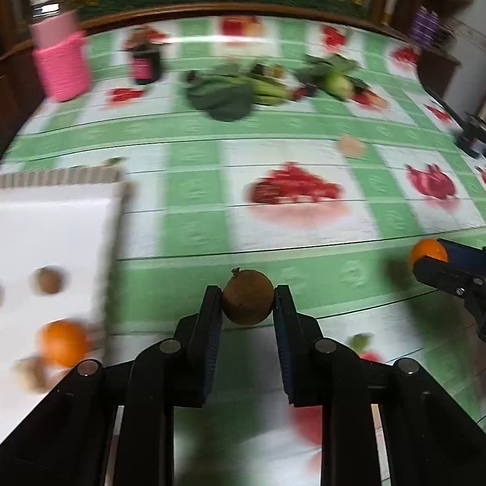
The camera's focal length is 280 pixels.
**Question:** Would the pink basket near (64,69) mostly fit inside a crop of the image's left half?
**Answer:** Yes

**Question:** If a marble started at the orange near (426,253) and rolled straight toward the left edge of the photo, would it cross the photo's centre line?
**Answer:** Yes

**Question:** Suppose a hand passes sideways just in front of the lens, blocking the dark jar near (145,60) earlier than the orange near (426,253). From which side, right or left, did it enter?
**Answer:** Left

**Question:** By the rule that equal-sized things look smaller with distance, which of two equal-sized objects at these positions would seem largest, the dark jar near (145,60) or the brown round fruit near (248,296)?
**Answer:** The brown round fruit

